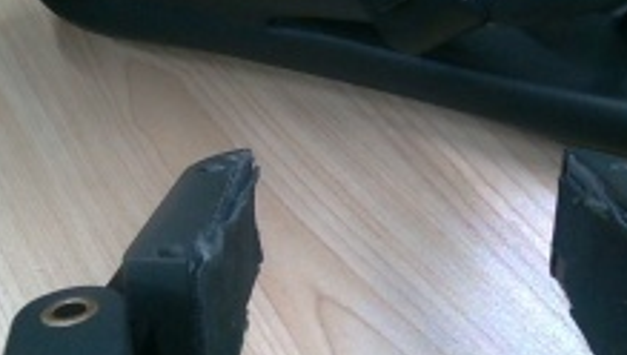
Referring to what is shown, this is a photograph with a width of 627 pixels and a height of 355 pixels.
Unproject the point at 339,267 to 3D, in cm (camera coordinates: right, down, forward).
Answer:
(0.8, 2.6, 18.2)

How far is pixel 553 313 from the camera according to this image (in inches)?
6.31

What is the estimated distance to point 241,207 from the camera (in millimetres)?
87

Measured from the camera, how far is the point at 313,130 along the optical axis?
0.21 meters

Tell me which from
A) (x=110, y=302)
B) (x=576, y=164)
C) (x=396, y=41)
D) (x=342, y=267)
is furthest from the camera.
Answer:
(x=342, y=267)

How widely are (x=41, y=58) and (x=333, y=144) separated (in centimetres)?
13.6

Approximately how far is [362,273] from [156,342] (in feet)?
0.37

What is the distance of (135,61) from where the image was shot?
0.25 meters

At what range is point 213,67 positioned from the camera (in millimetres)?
235

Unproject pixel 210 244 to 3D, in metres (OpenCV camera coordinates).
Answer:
(-0.012, 0.008, 0.075)

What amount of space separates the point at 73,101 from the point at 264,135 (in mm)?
83

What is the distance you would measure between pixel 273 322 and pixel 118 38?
141 millimetres

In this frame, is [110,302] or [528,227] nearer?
[110,302]

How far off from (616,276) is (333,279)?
10.9 cm

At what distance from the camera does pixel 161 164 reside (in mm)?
218

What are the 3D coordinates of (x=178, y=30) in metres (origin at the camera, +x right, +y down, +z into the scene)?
(-0.048, -0.054, 0.228)

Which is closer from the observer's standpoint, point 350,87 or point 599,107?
point 599,107

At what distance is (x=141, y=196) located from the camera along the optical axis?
0.699 feet

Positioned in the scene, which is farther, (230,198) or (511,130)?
(511,130)

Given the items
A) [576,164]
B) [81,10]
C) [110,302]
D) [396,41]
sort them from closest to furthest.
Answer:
[110,302], [576,164], [396,41], [81,10]

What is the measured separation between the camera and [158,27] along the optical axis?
23.0cm

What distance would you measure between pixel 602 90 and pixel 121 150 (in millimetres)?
160

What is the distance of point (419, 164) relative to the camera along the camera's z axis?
0.19 meters
